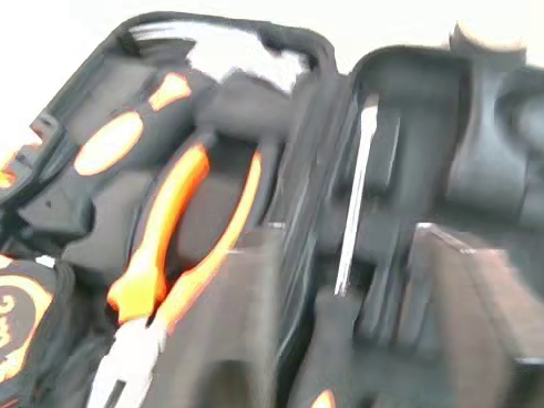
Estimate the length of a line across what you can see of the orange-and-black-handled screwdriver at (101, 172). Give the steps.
Physical size ≈ 11.2 cm
Endpoints: (37, 233), (205, 75)
Apparent size = √((205 − 37)² + (233 − 75)²) = 231 px
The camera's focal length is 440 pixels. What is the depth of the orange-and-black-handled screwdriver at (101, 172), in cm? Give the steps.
Depth = focal length × physical size ÷ apparent size = 440 × 11.2 ÷ 231 = 21.3 cm
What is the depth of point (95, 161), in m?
0.206
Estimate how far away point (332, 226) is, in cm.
19.3
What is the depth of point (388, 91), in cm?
23.0
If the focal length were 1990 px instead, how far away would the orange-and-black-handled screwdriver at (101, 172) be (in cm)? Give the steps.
Depth = focal length × physical size ÷ apparent size = 1990 × 11.2 ÷ 231 = 96.5 cm
